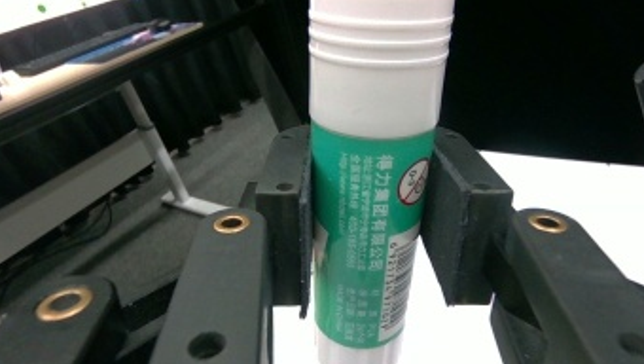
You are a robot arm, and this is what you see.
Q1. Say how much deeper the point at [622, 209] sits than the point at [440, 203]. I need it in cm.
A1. 24.8

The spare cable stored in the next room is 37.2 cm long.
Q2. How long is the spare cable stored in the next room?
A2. The spare cable is 37.2 cm long.

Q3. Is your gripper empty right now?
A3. No, the gripper is holding something between its fingers.

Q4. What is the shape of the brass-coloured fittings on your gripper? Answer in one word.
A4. Round

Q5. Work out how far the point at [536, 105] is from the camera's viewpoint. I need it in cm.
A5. 85.7

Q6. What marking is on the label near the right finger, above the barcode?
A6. A red circle with a slash

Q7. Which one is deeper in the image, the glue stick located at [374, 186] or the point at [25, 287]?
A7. point at [25, 287]

